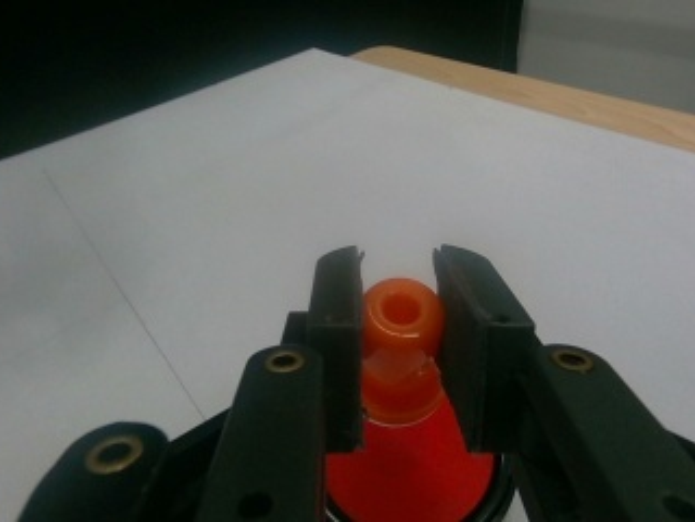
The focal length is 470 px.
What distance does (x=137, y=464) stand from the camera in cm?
5.4

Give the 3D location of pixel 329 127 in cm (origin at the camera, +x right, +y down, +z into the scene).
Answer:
(-1.4, -10.2, 36.0)

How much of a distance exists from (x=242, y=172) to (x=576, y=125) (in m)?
0.230

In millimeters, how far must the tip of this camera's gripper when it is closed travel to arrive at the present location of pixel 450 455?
64

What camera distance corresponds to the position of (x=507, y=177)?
0.913 ft

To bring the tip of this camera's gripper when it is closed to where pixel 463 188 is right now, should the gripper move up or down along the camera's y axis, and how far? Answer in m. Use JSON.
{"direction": "up", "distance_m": 0.049}

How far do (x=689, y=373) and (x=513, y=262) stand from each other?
8.2 centimetres

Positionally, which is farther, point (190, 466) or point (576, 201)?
point (576, 201)

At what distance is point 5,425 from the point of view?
0.189 metres

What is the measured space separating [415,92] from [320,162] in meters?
0.126

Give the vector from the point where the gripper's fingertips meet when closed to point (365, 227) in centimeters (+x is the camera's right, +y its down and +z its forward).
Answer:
(-0.1, -2.5, 14.5)

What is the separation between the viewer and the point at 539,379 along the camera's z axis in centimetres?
6.4

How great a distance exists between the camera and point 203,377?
0.638 feet

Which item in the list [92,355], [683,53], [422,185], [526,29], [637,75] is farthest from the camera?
[526,29]

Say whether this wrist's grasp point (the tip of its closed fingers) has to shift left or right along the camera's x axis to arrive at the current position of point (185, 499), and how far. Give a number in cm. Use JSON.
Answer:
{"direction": "left", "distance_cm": 3.1}

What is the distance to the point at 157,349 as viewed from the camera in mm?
210

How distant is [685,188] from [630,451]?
26.0 centimetres

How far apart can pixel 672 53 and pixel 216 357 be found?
1.567 metres

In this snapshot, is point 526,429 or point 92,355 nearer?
point 526,429

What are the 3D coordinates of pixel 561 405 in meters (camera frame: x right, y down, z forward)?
(0.026, 0.018, 0.057)

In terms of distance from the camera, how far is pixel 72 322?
229 millimetres

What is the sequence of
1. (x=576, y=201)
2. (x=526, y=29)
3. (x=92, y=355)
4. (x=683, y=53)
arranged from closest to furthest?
(x=92, y=355), (x=576, y=201), (x=683, y=53), (x=526, y=29)

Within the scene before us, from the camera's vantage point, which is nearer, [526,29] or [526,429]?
[526,429]

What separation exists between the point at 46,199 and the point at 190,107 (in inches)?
5.90

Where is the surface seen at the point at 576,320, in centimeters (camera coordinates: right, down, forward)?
(9.4, 2.4, 19.1)

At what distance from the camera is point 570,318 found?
0.192 meters

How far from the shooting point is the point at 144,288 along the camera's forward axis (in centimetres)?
24.3
